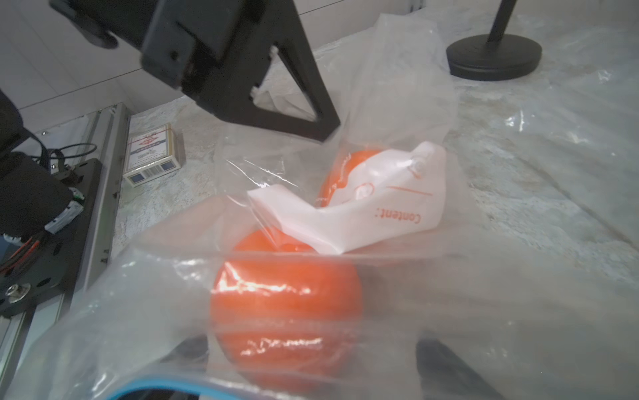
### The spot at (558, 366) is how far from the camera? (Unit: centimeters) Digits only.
11.9

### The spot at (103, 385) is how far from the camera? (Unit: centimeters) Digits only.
14.6

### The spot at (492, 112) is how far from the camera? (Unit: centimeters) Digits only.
26.3

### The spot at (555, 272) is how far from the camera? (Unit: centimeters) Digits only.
14.8

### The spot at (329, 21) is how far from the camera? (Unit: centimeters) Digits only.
53.7

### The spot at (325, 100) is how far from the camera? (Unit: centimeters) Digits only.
14.5

